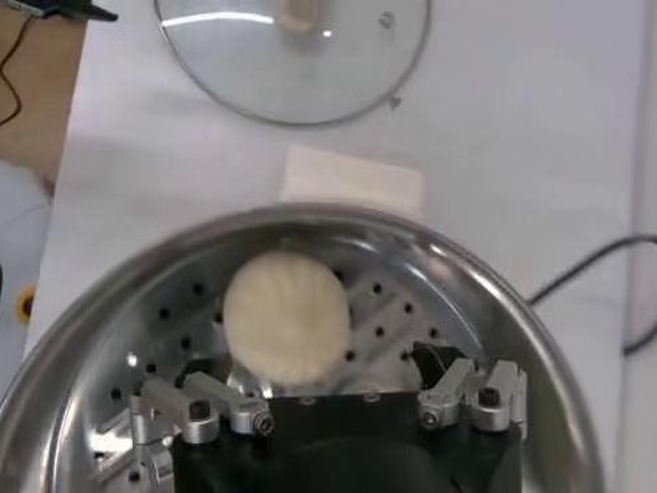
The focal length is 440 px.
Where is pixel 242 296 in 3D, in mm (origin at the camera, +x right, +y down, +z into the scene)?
(-49, 29, 249)

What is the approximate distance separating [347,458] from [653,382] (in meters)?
0.487

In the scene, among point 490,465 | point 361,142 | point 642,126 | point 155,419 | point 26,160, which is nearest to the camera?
point 490,465

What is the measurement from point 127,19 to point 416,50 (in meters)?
0.287

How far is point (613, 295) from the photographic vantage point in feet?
1.609

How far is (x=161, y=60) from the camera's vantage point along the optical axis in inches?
16.29

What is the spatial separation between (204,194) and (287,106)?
11.7 centimetres

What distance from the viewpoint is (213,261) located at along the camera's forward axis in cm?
25.6

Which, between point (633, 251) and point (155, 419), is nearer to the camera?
point (155, 419)

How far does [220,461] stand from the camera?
0.426ft

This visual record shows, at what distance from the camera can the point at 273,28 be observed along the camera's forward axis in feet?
1.410

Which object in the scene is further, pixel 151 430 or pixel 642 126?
pixel 642 126

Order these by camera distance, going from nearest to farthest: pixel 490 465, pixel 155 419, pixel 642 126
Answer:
1. pixel 490 465
2. pixel 155 419
3. pixel 642 126

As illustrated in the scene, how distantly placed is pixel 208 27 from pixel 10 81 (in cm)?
94.4

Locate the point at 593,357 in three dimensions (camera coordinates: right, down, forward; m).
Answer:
(0.280, 0.117, 0.480)

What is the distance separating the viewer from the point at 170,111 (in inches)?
16.20

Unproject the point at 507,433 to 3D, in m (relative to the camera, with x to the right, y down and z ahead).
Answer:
(0.060, 0.062, 0.149)

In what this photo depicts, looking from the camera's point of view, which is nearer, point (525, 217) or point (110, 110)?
point (110, 110)

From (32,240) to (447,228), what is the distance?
31.38 inches

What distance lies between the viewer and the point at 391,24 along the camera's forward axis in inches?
17.83

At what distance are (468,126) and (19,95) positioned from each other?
1.109 metres

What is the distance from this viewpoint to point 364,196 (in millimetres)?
444

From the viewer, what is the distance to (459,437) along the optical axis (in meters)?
0.146
